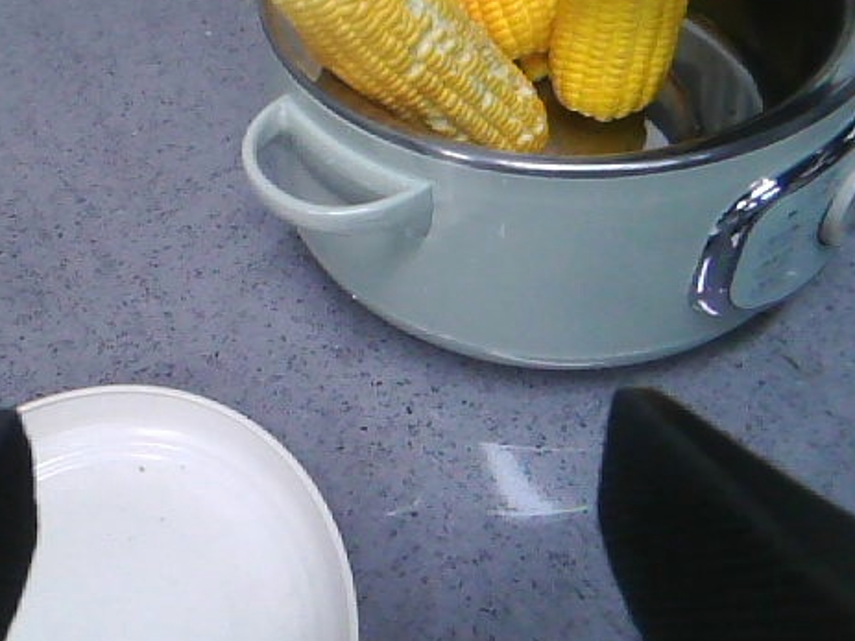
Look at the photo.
<question>Sweeping sideways from the photo's centre, which direction gets you to the edge without ever passing the pot @ (x=626, y=244), left or right?</question>
<answer>left</answer>
<question>Suppose the robot wants the pot @ (x=626, y=244) to leave its view as fast as possible. Should it rotate the camera left or right?</question>
<answer>left</answer>
